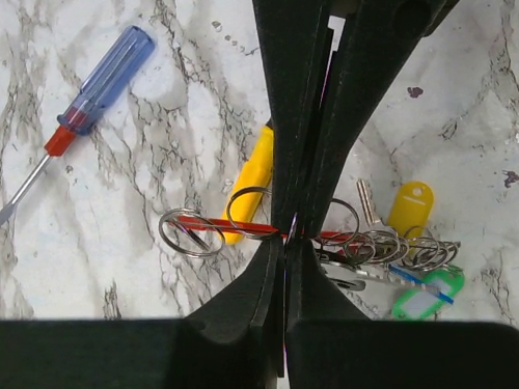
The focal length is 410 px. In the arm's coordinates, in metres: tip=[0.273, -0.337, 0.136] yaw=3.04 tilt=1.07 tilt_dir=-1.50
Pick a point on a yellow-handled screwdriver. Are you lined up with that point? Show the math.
Yellow-handled screwdriver: pixel (256, 170)
Where the gripper would land, going straight down: (351, 256)
Error right in the image ~ -0.058 m
Error up in the image ~ 0.056 m
Image right, in the arm's axes = (cos(yaw), sin(yaw)) = (cos(3.04), sin(3.04)) = (-0.995, 0.101)
Image up, in the arm's axes = (-sin(yaw), cos(yaw)) = (-0.101, -0.995)
Move = error right * image right + error up * image up = -0.058 * (-0.995, 0.101) + 0.056 * (-0.101, -0.995) = (0.052, -0.062) m
Goal = tip + move = (0.273, -0.337) + (0.052, -0.062) = (0.325, -0.399) m
Length of the move = sqrt(0.052**2 + (-0.062)**2) = 0.081 m
Lined up (within 0.02 m)? 0.081 >= 0.02, so no
